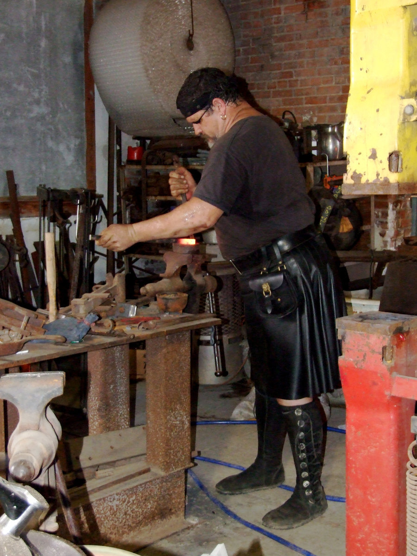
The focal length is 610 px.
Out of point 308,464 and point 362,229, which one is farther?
point 362,229

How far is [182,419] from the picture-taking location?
2582 millimetres

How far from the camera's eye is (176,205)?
5.29 metres

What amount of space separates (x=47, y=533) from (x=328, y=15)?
527 centimetres

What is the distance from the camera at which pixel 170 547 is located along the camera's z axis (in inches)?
96.8

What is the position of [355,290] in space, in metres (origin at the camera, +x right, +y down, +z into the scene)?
(1.13, 0.09, 4.68)

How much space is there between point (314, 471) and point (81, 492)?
3.12ft

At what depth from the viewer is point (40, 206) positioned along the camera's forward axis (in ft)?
15.5

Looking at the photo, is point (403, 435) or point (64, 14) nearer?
point (403, 435)

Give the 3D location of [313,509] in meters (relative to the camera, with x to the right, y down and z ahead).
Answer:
(0.44, 0.98, 2.58)

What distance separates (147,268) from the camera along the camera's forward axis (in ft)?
18.6

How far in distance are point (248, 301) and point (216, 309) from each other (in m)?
1.87

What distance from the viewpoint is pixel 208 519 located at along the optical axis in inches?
105

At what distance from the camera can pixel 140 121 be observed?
4613 mm

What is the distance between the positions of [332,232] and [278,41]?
2.07 metres

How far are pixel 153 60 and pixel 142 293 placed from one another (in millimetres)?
2166

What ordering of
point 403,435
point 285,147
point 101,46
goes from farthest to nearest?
point 101,46 → point 285,147 → point 403,435

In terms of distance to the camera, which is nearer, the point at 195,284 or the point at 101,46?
the point at 195,284

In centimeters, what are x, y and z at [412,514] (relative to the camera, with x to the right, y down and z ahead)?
(48, 55, 142)

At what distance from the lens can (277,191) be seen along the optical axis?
2346 millimetres

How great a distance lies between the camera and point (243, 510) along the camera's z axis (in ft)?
8.96

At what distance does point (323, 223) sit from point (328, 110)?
144cm

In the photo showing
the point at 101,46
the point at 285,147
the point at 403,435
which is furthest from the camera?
the point at 101,46
